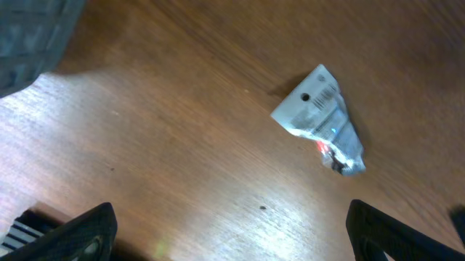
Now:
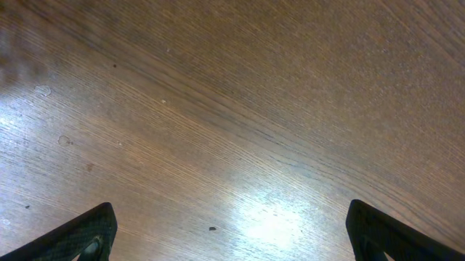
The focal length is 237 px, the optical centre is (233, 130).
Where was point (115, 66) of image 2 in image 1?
[212, 57]
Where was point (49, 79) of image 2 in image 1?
[157, 63]
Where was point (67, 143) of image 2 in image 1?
[158, 118]
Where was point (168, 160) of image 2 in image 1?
[239, 142]
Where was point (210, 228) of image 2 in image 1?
[260, 207]
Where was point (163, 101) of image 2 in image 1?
[246, 91]
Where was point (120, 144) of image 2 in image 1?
[202, 124]
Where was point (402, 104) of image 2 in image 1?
[445, 116]
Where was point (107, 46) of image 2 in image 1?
[210, 41]
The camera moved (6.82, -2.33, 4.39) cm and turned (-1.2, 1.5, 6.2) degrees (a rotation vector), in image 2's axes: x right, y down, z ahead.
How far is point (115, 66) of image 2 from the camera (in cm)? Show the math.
Match in image 1: (212, 57)
Lens distortion: small
With the camera's turn undone = (212, 57) rotated by (1.2, -1.5, -6.2) degrees = (197, 54)
Shift in x = 197 − 115 = 82 px
Pixels from centre = 197 − 233 = -36 px
Depth = (focal length × move right − pixels from centre × move ahead) ÷ shift = (237 × 6.82 − (-36) × 4.39) ÷ 82 = (1616.34 − (-158.04)) ÷ 82 = 1774.38 ÷ 82 = 21.6 cm
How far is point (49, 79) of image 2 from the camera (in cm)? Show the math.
Match in image 1: (157, 63)
Lens distortion: small
With the camera's turn undone = (157, 63) rotated by (1.2, -1.5, -6.2) degrees = (142, 66)
Shift in x = 142 − 49 = 93 px
Pixels from centre = 142 − 233 = -91 px
Depth = (focal length × move right − pixels from centre × move ahead) ÷ shift = (237 × 6.82 − (-91) × 4.39) ÷ 93 = (1616.34 − (-399.49)) ÷ 93 = 2015.83 ÷ 93 = 21.7 cm
